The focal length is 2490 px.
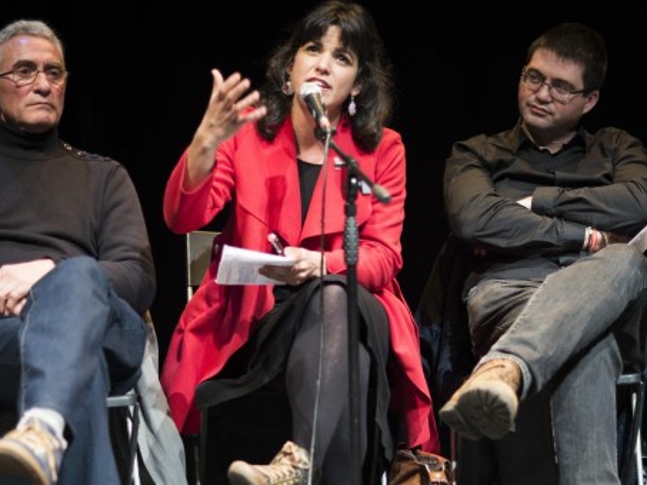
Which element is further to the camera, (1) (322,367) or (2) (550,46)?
(2) (550,46)

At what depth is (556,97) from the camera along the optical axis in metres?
7.65

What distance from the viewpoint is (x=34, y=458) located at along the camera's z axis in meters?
4.90

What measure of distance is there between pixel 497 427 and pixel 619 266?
0.99 metres

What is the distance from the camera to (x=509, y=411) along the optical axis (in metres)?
5.50

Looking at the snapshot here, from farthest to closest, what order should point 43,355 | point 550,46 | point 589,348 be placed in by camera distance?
1. point 550,46
2. point 589,348
3. point 43,355

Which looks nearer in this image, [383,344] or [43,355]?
[43,355]

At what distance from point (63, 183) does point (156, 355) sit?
55 cm

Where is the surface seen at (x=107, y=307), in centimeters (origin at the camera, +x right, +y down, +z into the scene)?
(-50, 15, 580)

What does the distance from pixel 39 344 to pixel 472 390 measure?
96cm

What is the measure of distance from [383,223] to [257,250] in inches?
15.5

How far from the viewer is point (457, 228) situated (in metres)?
7.15

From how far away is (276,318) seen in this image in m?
6.50

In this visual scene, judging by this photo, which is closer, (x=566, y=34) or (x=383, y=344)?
(x=383, y=344)

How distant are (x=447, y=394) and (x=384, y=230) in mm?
537

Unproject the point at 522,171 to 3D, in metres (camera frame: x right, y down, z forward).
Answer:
(0.61, -0.22, 7.61)

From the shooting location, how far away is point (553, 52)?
7688 millimetres

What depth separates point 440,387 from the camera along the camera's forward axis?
7225mm

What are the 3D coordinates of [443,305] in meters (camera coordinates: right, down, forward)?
(0.36, 0.19, 7.42)

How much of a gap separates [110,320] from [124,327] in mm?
94

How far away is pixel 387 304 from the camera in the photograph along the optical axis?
680 centimetres

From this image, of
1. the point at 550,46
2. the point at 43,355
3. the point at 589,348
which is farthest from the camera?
the point at 550,46

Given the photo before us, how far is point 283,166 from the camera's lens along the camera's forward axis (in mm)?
7152
